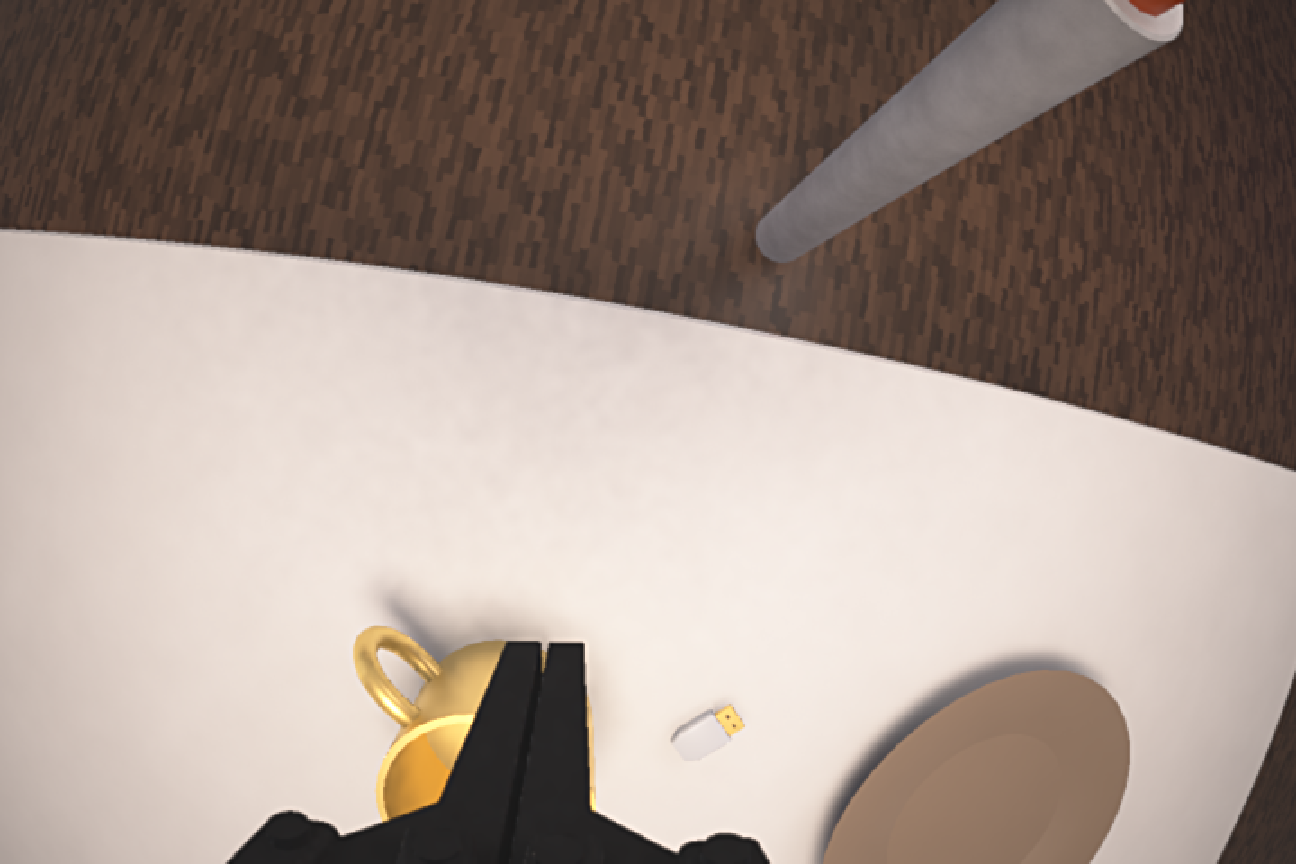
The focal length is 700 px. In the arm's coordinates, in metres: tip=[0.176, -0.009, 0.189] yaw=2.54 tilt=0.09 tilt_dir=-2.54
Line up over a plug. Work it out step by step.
Plug: at (706, 733)
Going straight down, the gripper lands at: (570, 492)
Offset right in the image ~ 0.062 m
Offset up in the image ~ -0.115 m
Image right, in the arm's axes = (cos(yaw), sin(yaw)) = (cos(2.54), sin(2.54)) = (-0.824, 0.566)
Image up, in the arm's axes = (-sin(yaw), cos(yaw)) = (-0.566, -0.824)
Move = offset right * image right + offset up * image up = 0.062 * (-0.824, 0.566) + (-0.115) * (-0.566, -0.824) = (0.014, 0.130) m
Target = tip + move = (0.176, -0.009) + (0.014, 0.130) = (0.190, 0.121) m
Distance to move = sqrt(0.014**2 + 0.130**2) = 0.131 m
Already lined up (within 0.02 m)? 0.131 >= 0.02, so no
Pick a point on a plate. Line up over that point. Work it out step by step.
Plate: at (996, 780)
Going straight down, the gripper lands at: (570, 492)
Offset right in the image ~ 0.234 m
Offset up in the image ~ -0.171 m
Image right, in the arm's axes = (cos(yaw), sin(yaw)) = (cos(2.54), sin(2.54)) = (-0.824, 0.566)
Image up, in the arm's axes = (-sin(yaw), cos(yaw)) = (-0.566, -0.824)
Move = offset right * image right + offset up * image up = 0.234 * (-0.824, 0.566) + (-0.171) * (-0.566, -0.824) = (-0.096, 0.273) m
Target = tip + move = (0.176, -0.009) + (-0.096, 0.273) = (0.080, 0.264) m
Distance to move = sqrt((-0.096)**2 + 0.273**2) = 0.289 m
Already lined up (within 0.02 m)? 0.289 >= 0.02, so no
